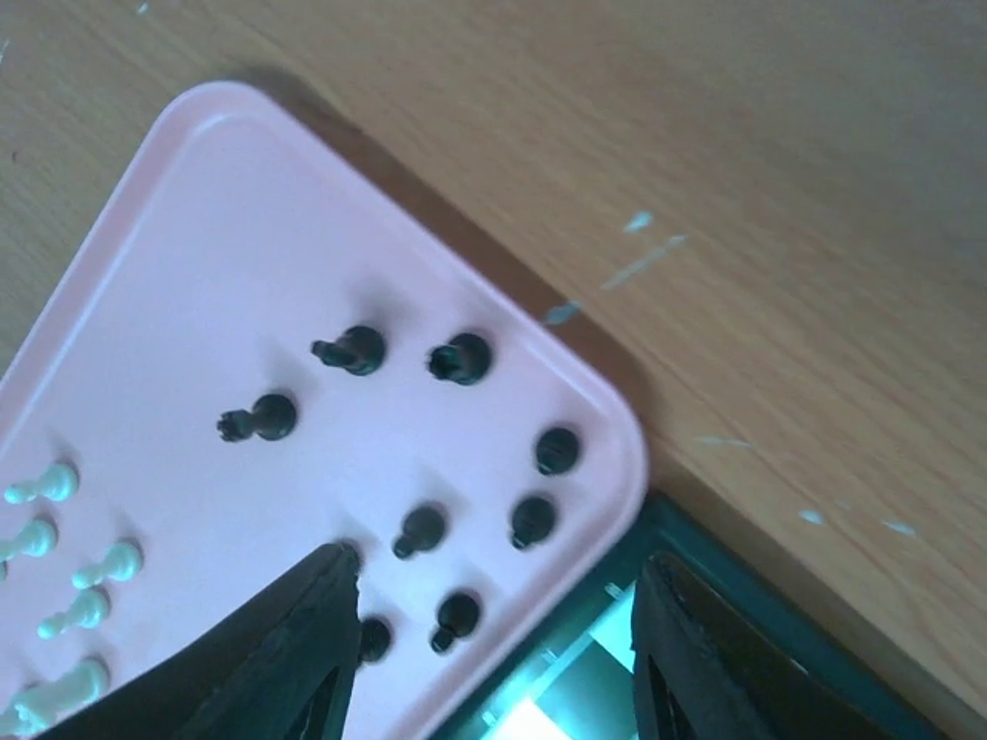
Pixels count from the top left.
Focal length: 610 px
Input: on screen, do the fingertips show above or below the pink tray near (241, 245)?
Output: Below.
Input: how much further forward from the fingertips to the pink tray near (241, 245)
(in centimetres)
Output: 15.3 centimetres.
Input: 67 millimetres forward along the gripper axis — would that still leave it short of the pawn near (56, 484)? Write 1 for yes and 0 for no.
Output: 1
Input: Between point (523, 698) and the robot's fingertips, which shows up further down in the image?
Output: Point (523, 698).
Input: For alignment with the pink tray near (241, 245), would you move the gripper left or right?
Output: Left.
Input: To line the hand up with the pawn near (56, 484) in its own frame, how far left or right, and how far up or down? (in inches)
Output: Left: 7.3 inches; down: 3.2 inches.
